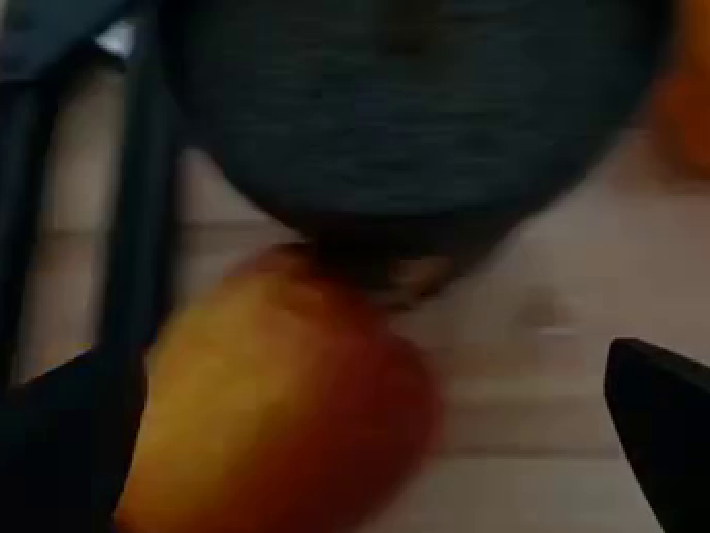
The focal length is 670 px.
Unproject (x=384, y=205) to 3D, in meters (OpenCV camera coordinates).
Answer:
(0.006, -0.013, 0.144)

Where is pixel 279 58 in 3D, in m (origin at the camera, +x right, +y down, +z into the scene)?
(-0.019, -0.051, 0.164)

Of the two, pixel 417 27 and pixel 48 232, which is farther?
pixel 48 232

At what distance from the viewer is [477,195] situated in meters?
0.15

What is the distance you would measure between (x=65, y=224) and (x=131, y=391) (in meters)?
0.18

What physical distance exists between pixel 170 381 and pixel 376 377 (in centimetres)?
5.1

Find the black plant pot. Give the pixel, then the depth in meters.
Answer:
[405, 56], 0.162 meters

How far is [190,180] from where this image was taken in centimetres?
25.7

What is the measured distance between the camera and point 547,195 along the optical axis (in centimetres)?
14.0

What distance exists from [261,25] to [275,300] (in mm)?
70

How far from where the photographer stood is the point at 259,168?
0.15 meters

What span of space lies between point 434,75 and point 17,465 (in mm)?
125

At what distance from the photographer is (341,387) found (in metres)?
0.16

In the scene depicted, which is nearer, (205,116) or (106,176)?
(205,116)

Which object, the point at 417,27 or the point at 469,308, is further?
the point at 469,308

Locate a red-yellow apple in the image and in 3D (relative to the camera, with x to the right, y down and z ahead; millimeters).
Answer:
[271,422], at (-20, 36, 156)

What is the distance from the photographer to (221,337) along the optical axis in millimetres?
167

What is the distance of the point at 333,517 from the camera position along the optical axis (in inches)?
6.43

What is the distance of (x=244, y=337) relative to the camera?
0.17 meters
